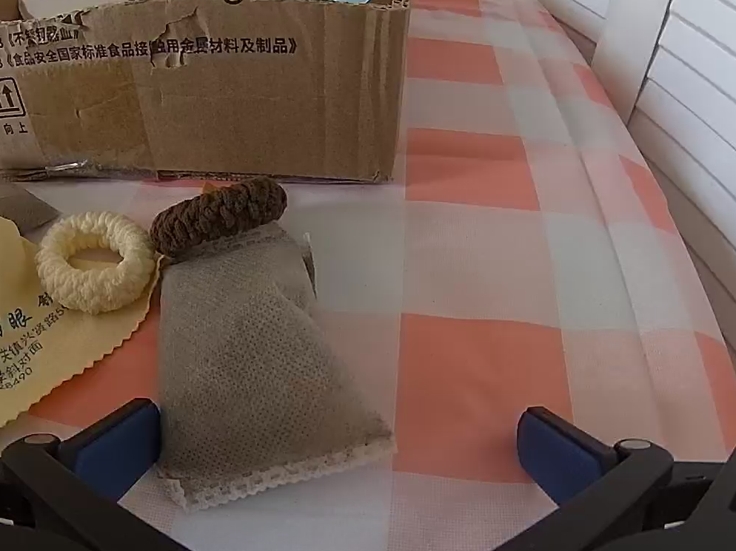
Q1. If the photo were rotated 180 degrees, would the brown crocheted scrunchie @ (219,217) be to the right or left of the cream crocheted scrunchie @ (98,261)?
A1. left

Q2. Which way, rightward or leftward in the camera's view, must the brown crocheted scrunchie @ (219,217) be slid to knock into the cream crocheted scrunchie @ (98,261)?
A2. leftward

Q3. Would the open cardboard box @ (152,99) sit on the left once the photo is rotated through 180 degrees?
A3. no

